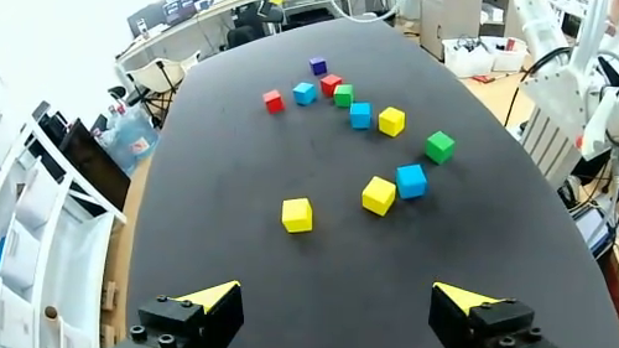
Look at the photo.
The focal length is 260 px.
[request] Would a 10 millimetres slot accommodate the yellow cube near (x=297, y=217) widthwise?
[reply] No.
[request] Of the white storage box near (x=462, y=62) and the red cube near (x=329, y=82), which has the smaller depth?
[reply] Looks like the red cube.
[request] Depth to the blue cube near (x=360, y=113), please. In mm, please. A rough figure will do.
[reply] I'd estimate 396 millimetres.
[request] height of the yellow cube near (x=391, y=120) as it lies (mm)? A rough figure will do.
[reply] I'd say 31 millimetres.
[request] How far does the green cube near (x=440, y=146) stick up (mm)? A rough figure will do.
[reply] It stands 29 millimetres high.
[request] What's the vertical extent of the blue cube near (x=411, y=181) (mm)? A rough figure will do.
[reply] It stands 29 millimetres high.
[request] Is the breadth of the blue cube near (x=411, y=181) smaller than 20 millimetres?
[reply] No.
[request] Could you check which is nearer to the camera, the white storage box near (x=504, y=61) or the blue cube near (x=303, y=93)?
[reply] The blue cube, I think.
